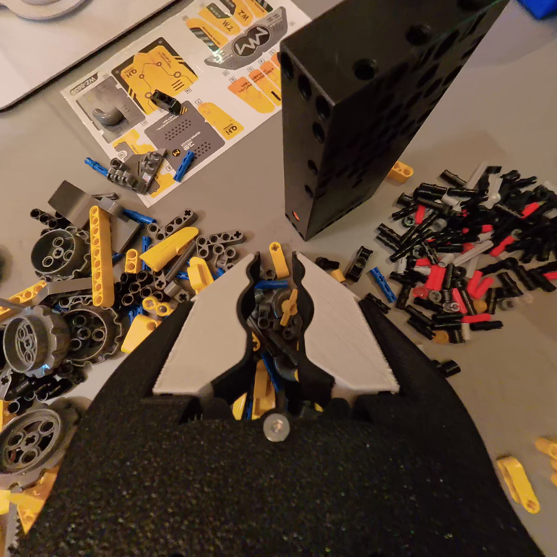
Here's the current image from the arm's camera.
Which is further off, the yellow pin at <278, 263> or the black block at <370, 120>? The yellow pin
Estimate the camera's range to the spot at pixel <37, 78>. 18.6 cm
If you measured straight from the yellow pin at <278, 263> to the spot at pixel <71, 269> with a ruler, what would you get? 13.2 cm
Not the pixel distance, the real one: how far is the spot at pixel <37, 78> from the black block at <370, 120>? 27.2 cm
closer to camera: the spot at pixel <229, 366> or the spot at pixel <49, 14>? The spot at pixel <229, 366>
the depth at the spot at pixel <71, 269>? 14.9 cm
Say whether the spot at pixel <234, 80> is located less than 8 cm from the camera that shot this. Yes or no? No
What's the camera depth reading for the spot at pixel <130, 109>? 18.2 cm
